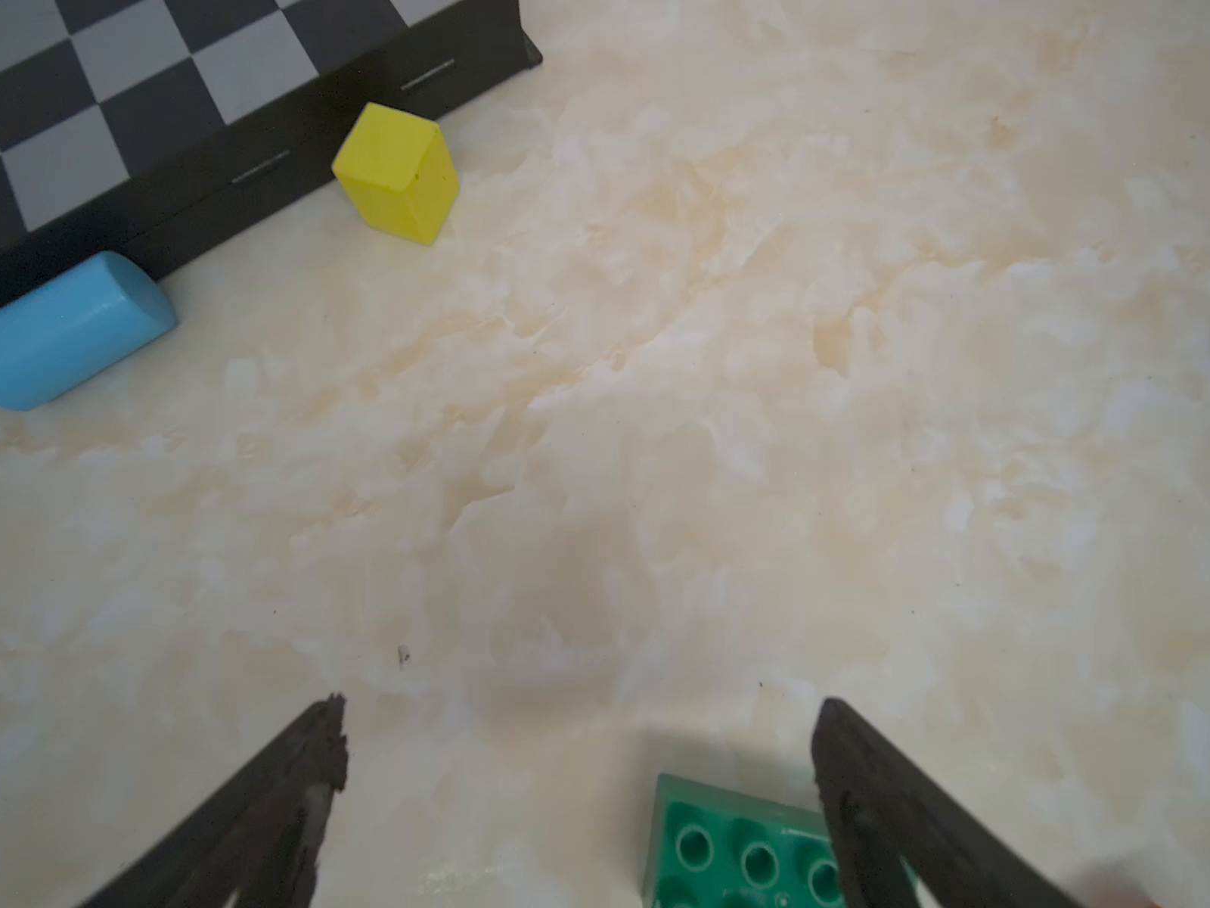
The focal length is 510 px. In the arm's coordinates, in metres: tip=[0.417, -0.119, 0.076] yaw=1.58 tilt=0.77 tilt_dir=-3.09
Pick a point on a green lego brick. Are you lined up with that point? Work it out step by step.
Green lego brick: at (736, 849)
Going straight down, the gripper lands at: (591, 685)
Error right in the image ≈ 0.037 m
Error up in the image ≈ -0.032 m
Image right, in the arm's axes = (cos(yaw), sin(yaw)) = (cos(1.58), sin(1.58)) = (-0.009, 1.000)
Image up, in the arm's axes = (-sin(yaw), cos(yaw)) = (-1.000, -0.009)
Move = error right × image right + error up × image up = 0.037 × (-0.009, 1.000) + (-0.032) × (-1.000, -0.009) = (0.032, 0.037) m
Target = tip + move = (0.417, -0.119) + (0.032, 0.037) = (0.449, -0.082) m
Distance to move = √(0.032² + 0.037²) = 0.049 m
Lined up (within 0.02 m)? 0.049 ≥ 0.02, so no
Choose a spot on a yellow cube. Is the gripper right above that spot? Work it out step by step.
Yellow cube: at (393, 168)
Going straight down, the gripper lands at: (591, 685)
Error right in the image ≈ -0.066 m
Error up in the image ≈ 0.157 m
Image right, in the arm's axes = (cos(yaw), sin(yaw)) = (cos(1.58), sin(1.58)) = (-0.009, 1.000)
Image up, in the arm's axes = (-sin(yaw), cos(yaw)) = (-1.000, -0.009)
Move = error right × image right + error up × image up = -0.066 × (-0.009, 1.000) + 0.157 × (-1.000, -0.009) = (-0.156, -0.067) m
Target = tip + move = (0.417, -0.119) + (-0.156, -0.067) = (0.261, -0.186) m
Distance to move = √((-0.156)² + (-0.067)²) = 0.170 m
Lined up (within 0.02 m)? 0.170 ≥ 0.02, so no
